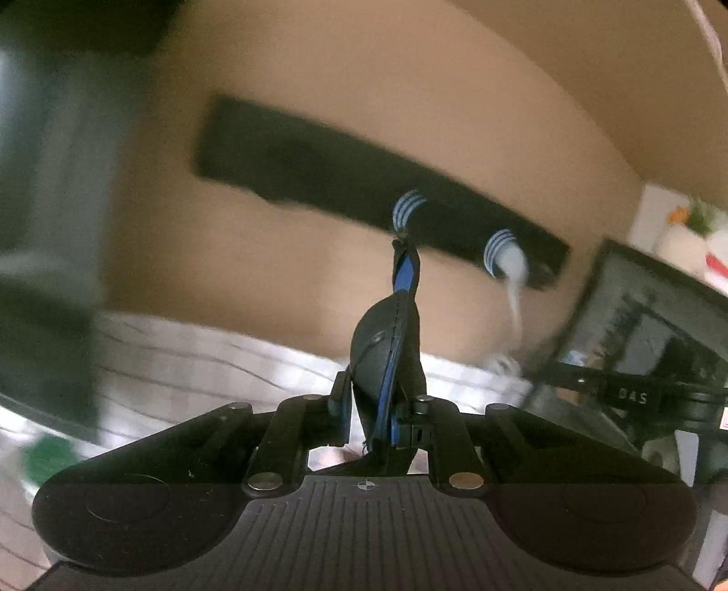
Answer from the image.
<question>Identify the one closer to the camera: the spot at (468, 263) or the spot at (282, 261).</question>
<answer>the spot at (282, 261)</answer>
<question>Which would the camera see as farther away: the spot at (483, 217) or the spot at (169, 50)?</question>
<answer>the spot at (483, 217)</answer>
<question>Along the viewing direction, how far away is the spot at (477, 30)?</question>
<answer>29.5 centimeters</answer>
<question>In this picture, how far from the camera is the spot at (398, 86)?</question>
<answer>30.6 centimeters</answer>
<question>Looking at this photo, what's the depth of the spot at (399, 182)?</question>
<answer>33.8 centimeters</answer>
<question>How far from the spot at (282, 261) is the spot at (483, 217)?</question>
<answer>23.5 centimeters</answer>
